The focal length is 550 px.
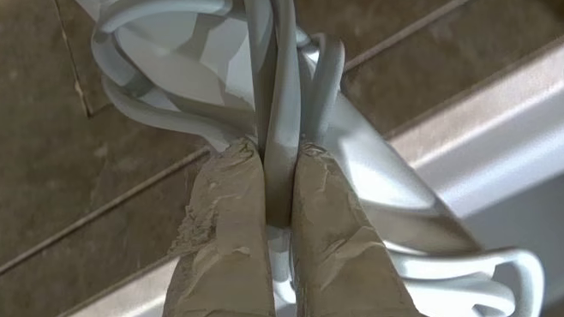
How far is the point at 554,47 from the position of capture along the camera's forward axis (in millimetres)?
330

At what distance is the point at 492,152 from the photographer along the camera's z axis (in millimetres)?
360

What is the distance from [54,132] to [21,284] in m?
0.121

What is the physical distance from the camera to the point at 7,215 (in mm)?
399

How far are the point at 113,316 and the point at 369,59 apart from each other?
0.237 m

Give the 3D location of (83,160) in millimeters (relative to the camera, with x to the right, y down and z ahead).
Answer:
(-147, 1, 398)

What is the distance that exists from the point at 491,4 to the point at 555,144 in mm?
95

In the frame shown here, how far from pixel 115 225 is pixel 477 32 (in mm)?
259

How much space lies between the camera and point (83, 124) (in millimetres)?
413

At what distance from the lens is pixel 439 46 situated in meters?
0.350

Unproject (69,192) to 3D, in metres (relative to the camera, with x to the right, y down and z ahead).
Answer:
(-0.155, 0.024, 0.390)

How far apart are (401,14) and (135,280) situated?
241 mm

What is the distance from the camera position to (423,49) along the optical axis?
0.352 m

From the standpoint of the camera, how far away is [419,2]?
369 mm

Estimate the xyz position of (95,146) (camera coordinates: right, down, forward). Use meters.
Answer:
(-0.139, -0.009, 0.401)

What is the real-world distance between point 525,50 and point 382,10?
91 millimetres

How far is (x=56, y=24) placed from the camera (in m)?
0.474

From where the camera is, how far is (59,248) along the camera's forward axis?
37.1 centimetres
